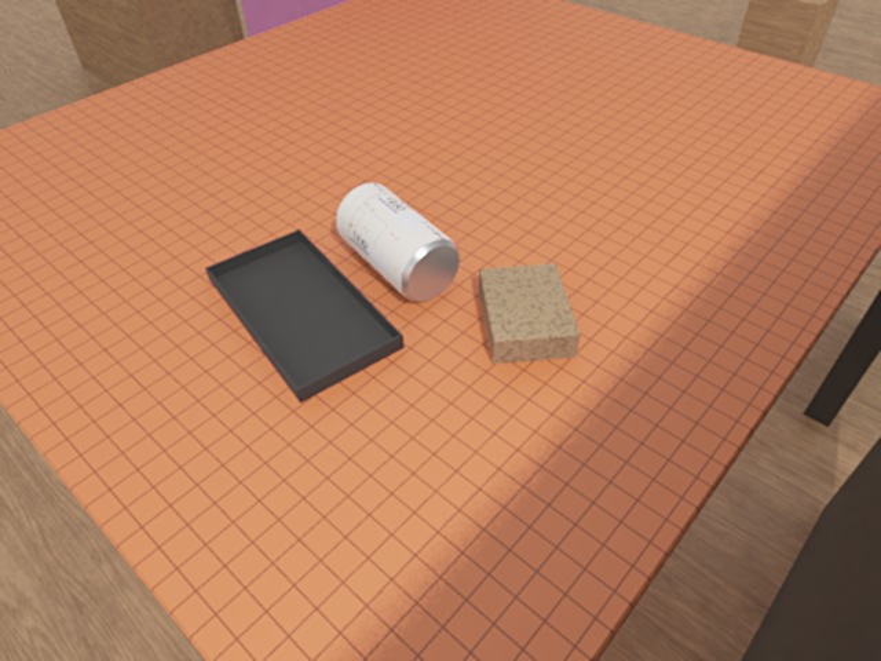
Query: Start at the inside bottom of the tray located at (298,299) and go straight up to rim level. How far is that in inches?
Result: 0.6
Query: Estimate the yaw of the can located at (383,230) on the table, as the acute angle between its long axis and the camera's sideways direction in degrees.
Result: 53
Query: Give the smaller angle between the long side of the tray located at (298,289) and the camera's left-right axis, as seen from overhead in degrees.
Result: 54
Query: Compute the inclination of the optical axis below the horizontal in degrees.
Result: 45
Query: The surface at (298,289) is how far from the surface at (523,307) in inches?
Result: 8.6
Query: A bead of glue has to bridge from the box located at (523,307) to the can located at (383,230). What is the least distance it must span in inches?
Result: 0.7
